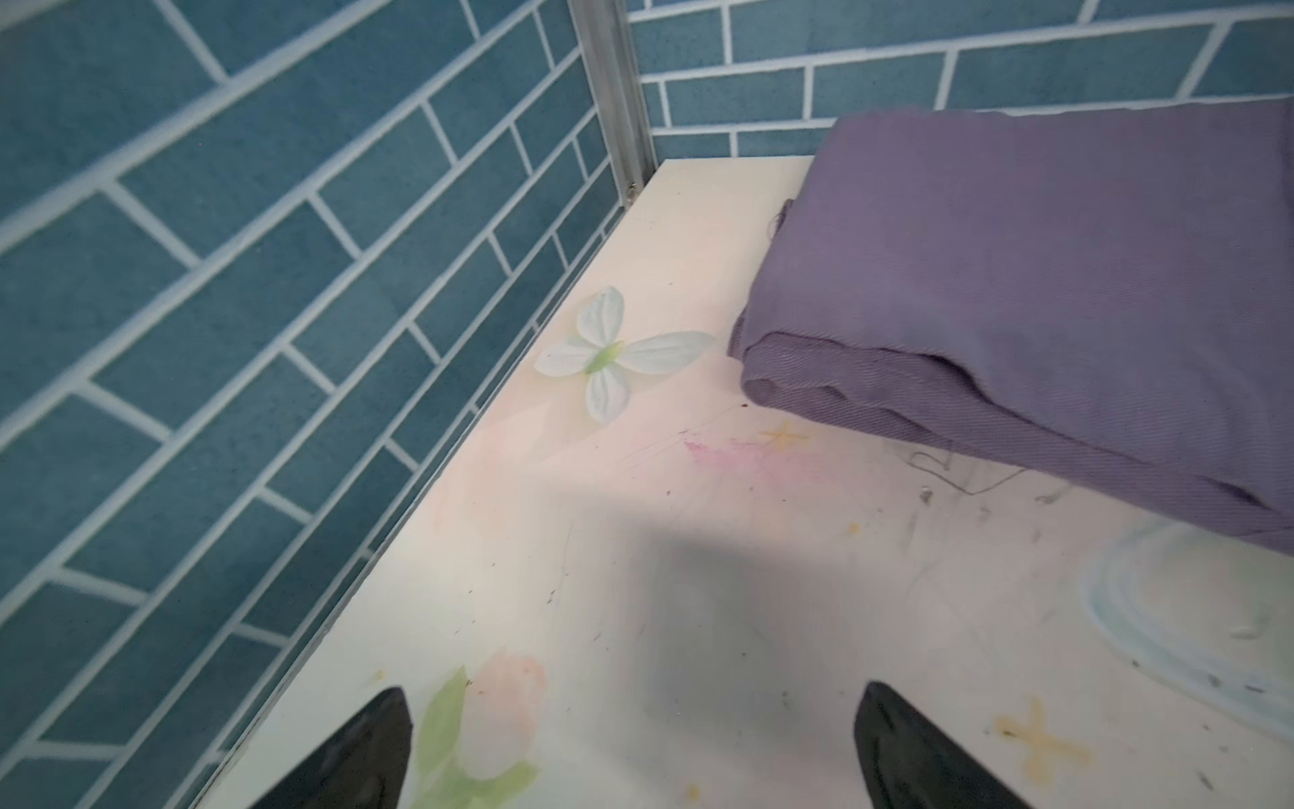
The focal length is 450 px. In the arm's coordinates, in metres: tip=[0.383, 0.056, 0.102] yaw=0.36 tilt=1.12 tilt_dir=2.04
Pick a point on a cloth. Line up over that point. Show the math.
Cloth: pixel (1022, 293)
Going straight down, the gripper lands at: (684, 744)
Gap right in the picture ~ 0.162 m
Gap up in the picture ~ 0.145 m
Picture right, in the arm's axes = (cos(yaw), sin(yaw)) = (cos(0.36), sin(0.36)) = (0.936, 0.352)
Picture up, in the arm's axes = (-sin(yaw), cos(yaw)) = (-0.352, 0.936)
Move = gap right * picture right + gap up * picture up = 0.162 * (0.936, 0.352) + 0.145 * (-0.352, 0.936) = (0.101, 0.193) m
Goal = tip + move = (0.383, 0.056) + (0.101, 0.193) = (0.484, 0.249) m
Length of the move = sqrt(0.101**2 + 0.193**2) = 0.218 m
Lined up to begin with (within 0.02 m)? 0.218 >= 0.02, so no
